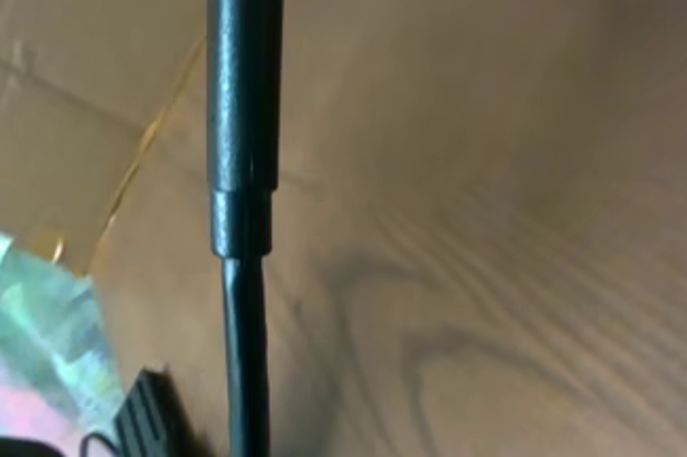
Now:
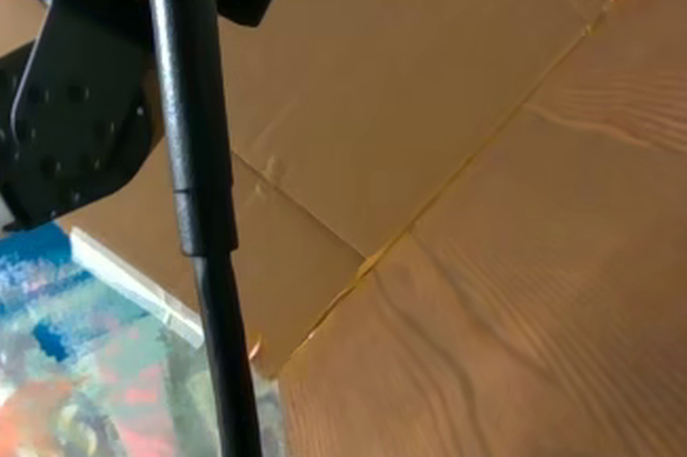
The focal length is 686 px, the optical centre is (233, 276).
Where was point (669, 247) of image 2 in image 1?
[393, 37]
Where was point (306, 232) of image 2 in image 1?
[76, 116]
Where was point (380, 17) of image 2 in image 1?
out of view
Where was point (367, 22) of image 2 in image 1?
out of view
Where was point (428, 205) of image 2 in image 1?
[192, 60]
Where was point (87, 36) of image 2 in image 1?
moved
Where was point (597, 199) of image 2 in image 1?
[331, 10]
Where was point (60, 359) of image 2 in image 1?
out of view
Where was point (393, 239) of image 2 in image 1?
[166, 103]
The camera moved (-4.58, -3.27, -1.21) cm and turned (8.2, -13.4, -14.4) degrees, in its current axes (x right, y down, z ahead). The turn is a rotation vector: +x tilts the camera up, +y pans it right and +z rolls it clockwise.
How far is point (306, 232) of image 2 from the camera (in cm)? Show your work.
In image 1: (76, 116)
Lens distortion: small
Without the rotation = (76, 116) rotated by (-8.2, 13.4, 14.4) degrees = (270, 206)
Shift in x = 270 − 306 = -36 px
Pixels from centre = 270 − 233 = 37 px
Depth = (focal length × move right − pixels from centre × move ahead) ÷ shift = (686 × (-4.58) − 37 × (-1.21)) ÷ (-36) = (-3141.88 − (-44.77)) ÷ (-36) = -3097.11 ÷ (-36) = 86.0 cm
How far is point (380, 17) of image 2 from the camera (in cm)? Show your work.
In image 1: out of view, so can't triangulate
Estimated depth ≈ 76.6 cm
